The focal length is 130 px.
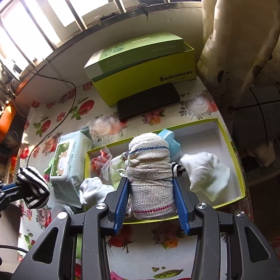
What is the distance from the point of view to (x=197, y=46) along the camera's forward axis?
0.35 metres

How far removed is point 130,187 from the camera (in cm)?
11.0

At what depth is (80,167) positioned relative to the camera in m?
0.26

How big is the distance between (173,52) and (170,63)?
0.103 ft

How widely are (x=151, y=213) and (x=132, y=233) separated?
0.519 ft

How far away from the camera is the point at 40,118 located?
1.673 ft

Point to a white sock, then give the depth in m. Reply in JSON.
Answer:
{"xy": [206, 174], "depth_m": 0.171}

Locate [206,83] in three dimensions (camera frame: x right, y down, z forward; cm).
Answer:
(19.1, -16.9, 32.7)

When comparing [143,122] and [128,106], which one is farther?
[128,106]

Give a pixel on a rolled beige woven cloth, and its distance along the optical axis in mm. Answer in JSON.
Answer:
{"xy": [150, 172], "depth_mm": 103}

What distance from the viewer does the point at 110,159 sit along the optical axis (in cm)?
25.0

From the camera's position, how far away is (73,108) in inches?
18.04

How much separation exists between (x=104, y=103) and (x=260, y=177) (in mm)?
704

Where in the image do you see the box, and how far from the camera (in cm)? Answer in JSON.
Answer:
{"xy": [239, 170], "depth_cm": 16.1}

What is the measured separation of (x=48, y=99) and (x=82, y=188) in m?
0.55

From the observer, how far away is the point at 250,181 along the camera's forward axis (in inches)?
15.73

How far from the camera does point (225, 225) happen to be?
0.179 feet

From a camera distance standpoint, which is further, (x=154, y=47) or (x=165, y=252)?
(x=154, y=47)

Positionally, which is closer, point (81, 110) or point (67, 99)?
point (81, 110)

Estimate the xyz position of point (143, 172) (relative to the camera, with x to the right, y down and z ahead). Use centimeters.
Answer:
(0.3, 2.6, 10.4)
